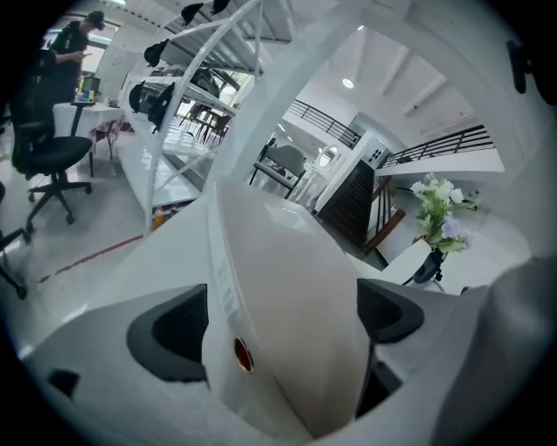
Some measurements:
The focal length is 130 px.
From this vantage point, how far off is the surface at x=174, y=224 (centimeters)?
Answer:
14.9 centimeters.
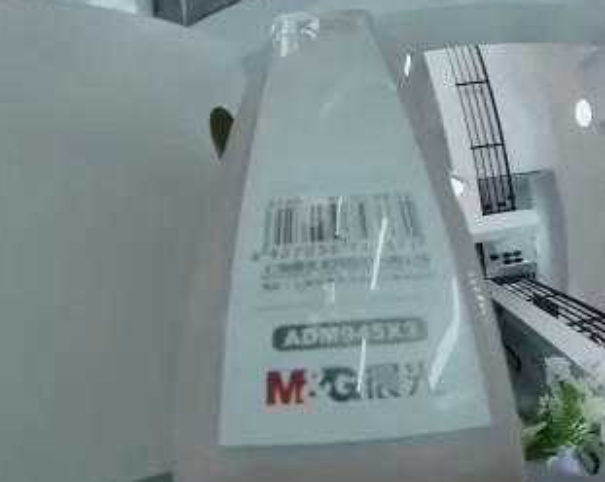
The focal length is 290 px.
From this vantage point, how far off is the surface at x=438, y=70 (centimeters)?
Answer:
573.4 centimeters.
